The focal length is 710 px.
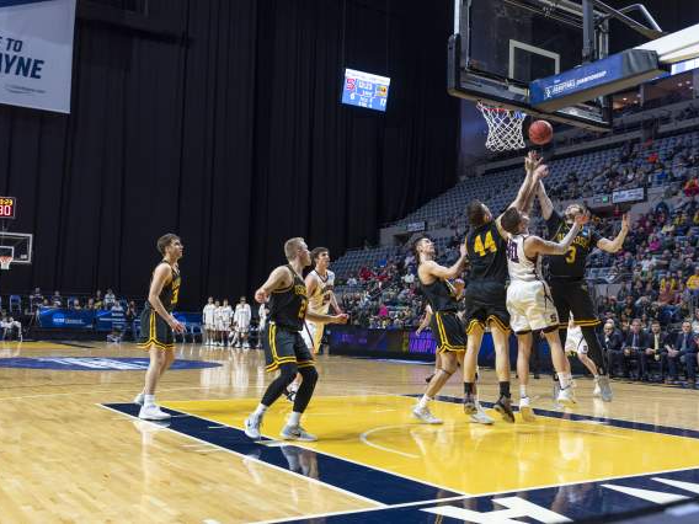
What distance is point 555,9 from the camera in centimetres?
945

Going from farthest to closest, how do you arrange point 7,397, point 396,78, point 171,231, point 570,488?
point 396,78 → point 171,231 → point 7,397 → point 570,488

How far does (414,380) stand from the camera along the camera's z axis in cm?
1157

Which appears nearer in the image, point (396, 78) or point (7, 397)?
point (7, 397)

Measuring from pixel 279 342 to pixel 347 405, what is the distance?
2647mm

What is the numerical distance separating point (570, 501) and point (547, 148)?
25991mm

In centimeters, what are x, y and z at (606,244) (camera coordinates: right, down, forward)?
(266, -18, 733)

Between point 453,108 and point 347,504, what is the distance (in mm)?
30045

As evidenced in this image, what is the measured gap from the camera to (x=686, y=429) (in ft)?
21.5

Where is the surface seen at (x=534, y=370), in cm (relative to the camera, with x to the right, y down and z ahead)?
(348, 205, 1334)

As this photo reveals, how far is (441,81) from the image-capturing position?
31.3 m

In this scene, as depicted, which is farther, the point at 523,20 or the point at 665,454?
the point at 523,20

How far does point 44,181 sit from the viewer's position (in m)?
23.9

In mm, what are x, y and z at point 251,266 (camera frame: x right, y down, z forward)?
(-3729, 164, 27348)

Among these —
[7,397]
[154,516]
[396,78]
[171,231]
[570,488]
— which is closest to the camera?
[154,516]

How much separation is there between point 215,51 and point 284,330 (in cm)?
2273

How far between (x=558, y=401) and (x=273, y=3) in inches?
956

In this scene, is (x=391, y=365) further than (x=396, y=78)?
No

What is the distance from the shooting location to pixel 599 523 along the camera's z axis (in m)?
1.48

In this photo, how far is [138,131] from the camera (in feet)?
82.7

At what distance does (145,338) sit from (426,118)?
2617 cm

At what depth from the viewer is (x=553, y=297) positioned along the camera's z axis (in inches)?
294

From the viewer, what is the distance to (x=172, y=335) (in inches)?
265
